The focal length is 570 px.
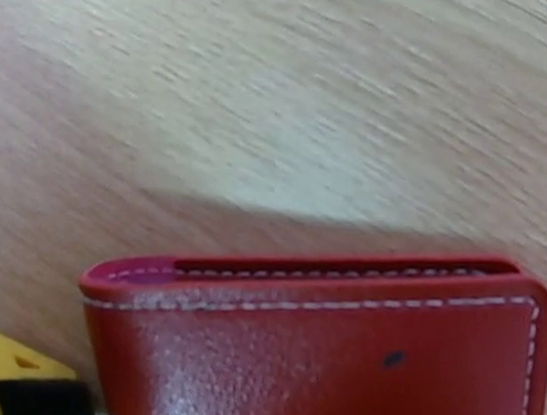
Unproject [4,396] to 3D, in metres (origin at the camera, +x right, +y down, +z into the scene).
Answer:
(-0.055, 0.035, 0.097)

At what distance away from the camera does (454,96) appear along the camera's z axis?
0.262 feet

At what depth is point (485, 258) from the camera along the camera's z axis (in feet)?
0.27

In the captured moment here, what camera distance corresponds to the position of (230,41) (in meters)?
0.09

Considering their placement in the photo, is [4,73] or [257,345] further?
[4,73]

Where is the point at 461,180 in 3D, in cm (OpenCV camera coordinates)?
(2.8, -0.4, 8.2)

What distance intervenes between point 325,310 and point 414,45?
0.04 m

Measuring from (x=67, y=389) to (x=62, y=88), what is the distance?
0.192 feet

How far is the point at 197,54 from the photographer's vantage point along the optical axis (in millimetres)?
91

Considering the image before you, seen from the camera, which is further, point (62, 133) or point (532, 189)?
point (62, 133)

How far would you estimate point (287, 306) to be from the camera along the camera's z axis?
80 mm

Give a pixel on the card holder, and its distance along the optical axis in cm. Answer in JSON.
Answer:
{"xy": [320, 411], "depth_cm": 8.2}

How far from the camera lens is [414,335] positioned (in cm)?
7.7

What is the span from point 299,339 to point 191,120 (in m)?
0.04

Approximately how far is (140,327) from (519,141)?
64mm

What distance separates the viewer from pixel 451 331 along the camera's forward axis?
7.6 centimetres

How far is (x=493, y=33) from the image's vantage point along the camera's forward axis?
76 millimetres
